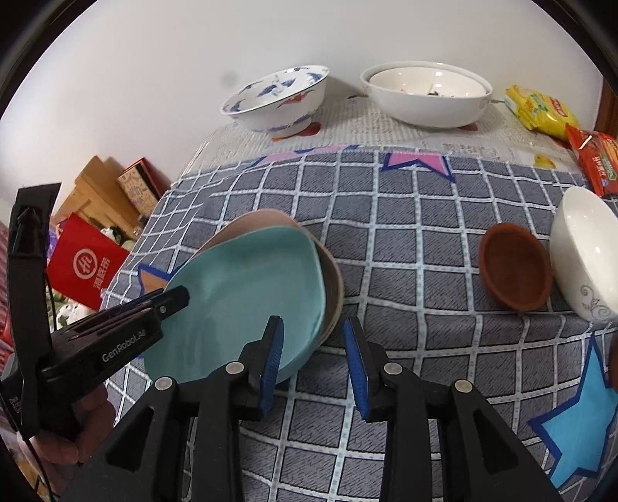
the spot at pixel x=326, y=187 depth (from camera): 0.248 meters
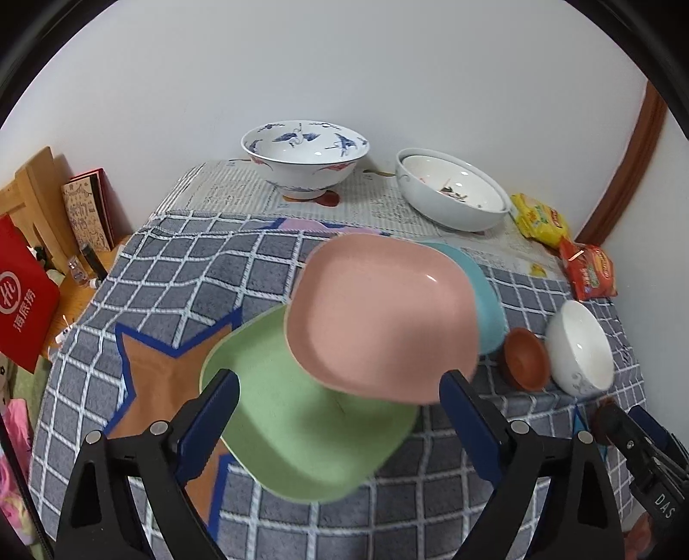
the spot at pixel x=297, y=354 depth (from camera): 0.170 meters
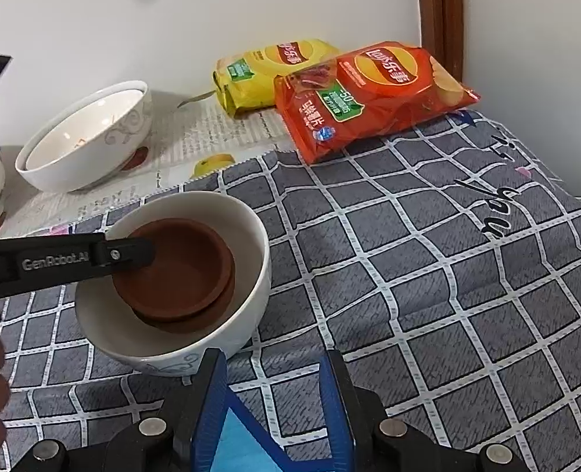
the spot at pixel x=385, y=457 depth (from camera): 0.068 meters
